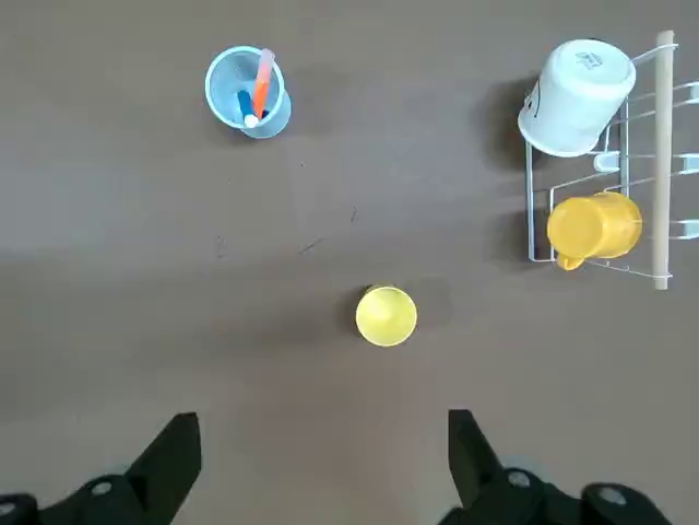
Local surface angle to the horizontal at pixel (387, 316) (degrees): 14
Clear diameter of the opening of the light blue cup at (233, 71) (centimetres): 8.1
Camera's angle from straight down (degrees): 9
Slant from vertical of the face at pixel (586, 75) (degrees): 56
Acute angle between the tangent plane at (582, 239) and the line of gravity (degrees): 40
